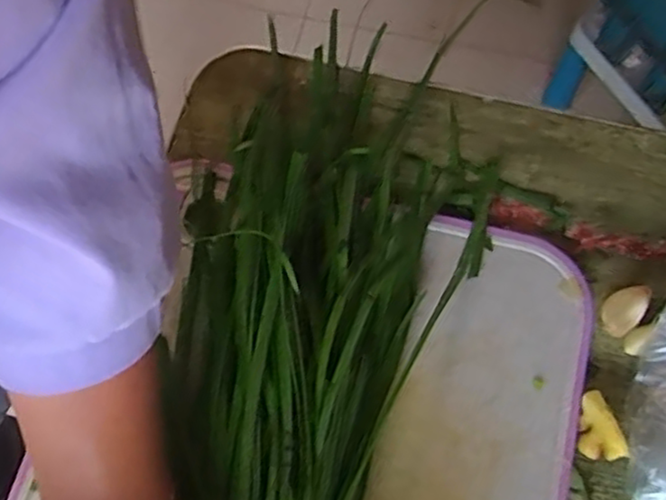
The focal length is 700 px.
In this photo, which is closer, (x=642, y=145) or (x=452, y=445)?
(x=452, y=445)

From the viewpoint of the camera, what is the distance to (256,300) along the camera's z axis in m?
0.37

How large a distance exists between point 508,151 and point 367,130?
86mm

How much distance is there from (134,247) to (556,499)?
0.25m

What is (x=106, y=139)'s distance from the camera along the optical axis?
0.23 metres

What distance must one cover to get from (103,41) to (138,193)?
0.06 m

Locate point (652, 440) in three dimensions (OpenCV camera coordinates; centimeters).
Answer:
(15.8, 9.4, 34.9)

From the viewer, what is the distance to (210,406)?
36.5cm

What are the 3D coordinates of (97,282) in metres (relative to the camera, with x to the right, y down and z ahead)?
(-0.080, 0.011, 0.240)

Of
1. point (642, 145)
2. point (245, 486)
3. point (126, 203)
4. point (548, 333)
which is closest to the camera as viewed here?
point (126, 203)

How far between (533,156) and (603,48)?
0.68 metres

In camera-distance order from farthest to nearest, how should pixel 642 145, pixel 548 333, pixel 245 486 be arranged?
pixel 642 145, pixel 548 333, pixel 245 486

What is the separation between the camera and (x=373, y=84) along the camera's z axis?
17.13 inches

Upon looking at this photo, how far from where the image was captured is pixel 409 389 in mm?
374

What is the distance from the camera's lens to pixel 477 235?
39.8cm

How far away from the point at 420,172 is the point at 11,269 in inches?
9.67

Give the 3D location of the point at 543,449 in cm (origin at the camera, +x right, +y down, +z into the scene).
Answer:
(10.8, 10.2, 36.1)

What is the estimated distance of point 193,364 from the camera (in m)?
0.38

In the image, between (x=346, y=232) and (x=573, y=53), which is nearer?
(x=346, y=232)

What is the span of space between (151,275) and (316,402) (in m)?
0.12

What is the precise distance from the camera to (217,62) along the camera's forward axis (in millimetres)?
452

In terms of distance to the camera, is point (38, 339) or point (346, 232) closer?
point (38, 339)

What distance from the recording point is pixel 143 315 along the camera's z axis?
0.911 ft
